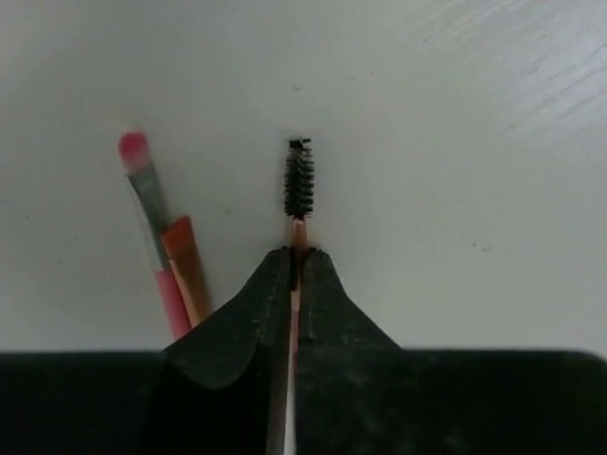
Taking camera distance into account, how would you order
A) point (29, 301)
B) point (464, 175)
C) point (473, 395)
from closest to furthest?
1. point (473, 395)
2. point (464, 175)
3. point (29, 301)

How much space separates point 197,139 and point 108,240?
40mm

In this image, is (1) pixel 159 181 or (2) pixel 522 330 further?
(2) pixel 522 330

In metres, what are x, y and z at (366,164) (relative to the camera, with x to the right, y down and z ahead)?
(0.016, -0.016, 0.135)

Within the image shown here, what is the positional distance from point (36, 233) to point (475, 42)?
12.3 cm

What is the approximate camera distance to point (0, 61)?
0.403 feet

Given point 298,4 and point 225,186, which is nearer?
point 298,4

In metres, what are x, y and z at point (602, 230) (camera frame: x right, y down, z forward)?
(0.082, 0.001, 0.145)

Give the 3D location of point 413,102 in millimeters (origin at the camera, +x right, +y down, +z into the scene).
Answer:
(26, -30, 126)

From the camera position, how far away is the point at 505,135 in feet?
0.428

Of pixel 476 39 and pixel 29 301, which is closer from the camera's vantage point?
pixel 476 39

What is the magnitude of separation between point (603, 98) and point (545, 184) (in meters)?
0.025

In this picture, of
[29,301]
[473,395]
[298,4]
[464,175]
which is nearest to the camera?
[473,395]

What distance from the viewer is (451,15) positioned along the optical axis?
0.378 ft

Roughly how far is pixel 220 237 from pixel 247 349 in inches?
2.76

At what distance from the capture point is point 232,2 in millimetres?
115

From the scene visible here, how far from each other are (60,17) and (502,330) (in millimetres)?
146

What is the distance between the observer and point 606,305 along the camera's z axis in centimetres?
15.9

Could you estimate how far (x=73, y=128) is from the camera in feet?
0.432

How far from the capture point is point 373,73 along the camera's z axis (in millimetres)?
123

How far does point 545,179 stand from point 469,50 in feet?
0.136

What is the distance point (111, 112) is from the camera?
0.424ft

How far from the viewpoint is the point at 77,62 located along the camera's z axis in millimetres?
123
